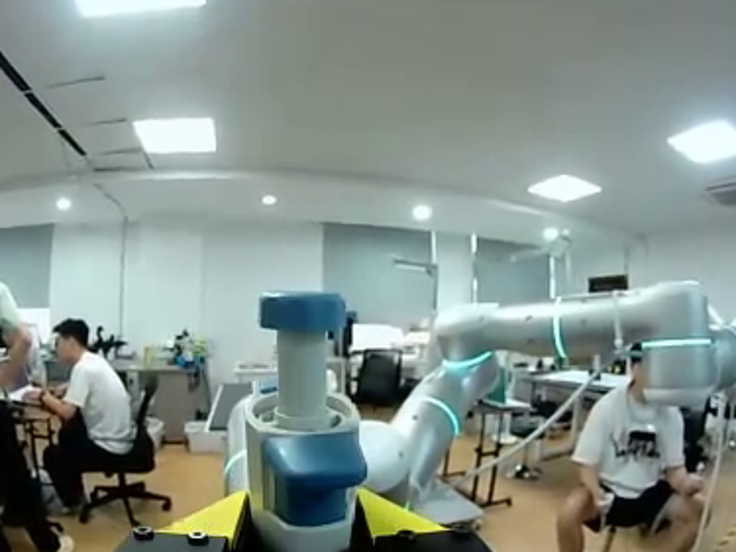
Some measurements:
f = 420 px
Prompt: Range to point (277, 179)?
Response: Looks like 3.81 m.

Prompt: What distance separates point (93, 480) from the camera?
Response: 2.30 m or so.

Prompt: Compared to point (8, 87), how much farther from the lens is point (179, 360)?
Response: Point (179, 360) sits 2.05 m further back.

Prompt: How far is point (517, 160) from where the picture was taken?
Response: 3.51 m, roughly.

